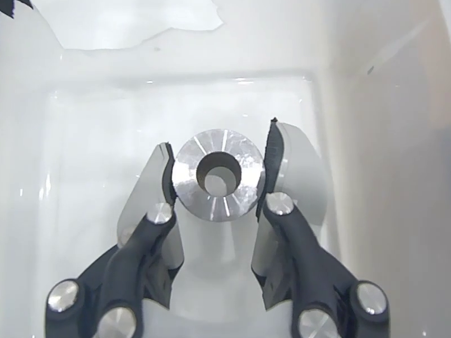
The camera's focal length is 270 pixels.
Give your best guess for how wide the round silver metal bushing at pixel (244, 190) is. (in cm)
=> 3.6 cm
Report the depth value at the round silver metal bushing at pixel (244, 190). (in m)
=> 0.106 m
